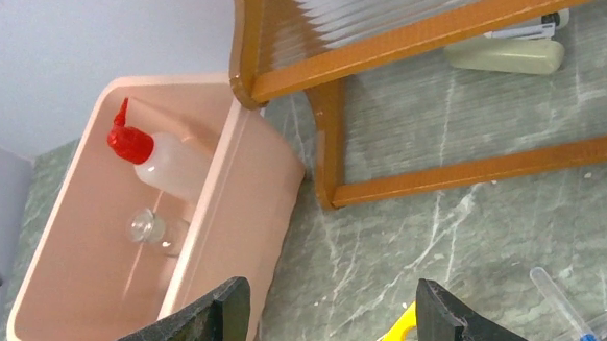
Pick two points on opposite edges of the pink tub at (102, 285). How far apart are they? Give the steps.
True span ≈ 23.0 cm
Opposite edges: (58, 197), (276, 263)
Span in the image = √((276 - 58)² + (263 - 197)²) = 228 px
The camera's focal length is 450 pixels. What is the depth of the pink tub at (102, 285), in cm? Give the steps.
Distance from the camera = focal length × true span / span in the image = 450 × 23.0 / 228 = 45.4 cm
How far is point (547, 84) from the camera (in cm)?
41.3
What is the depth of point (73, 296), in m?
0.477
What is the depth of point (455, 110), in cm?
44.8
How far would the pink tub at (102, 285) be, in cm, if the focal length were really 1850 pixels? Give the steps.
Distance from the camera = focal length × true span / span in the image = 1850 × 23.0 / 228 = 186.6 cm
